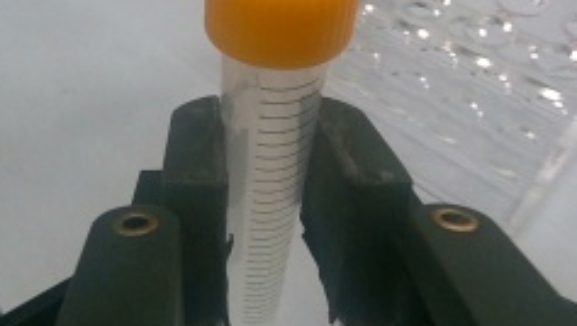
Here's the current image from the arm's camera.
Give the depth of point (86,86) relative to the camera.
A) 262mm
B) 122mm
A) 262mm
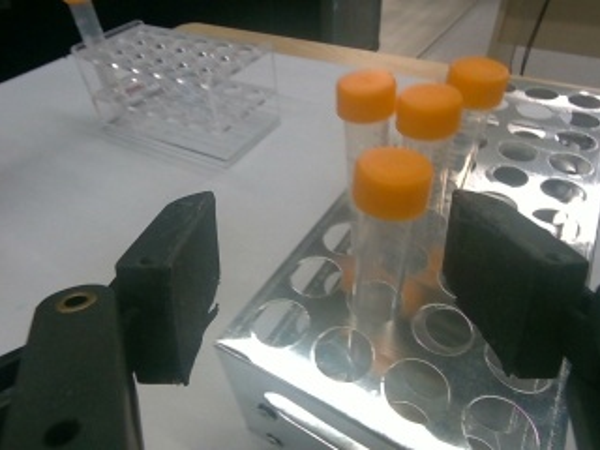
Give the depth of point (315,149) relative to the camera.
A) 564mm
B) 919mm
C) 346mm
C) 346mm
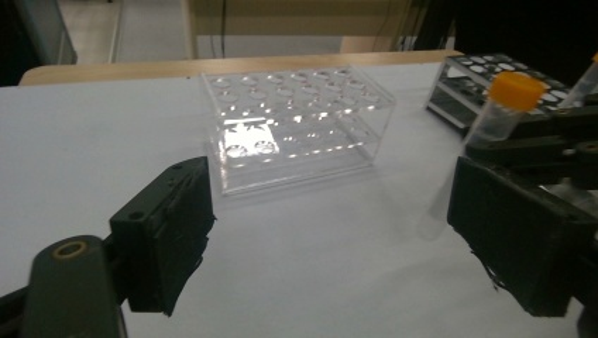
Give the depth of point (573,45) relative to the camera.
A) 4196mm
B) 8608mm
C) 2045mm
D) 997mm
D) 997mm
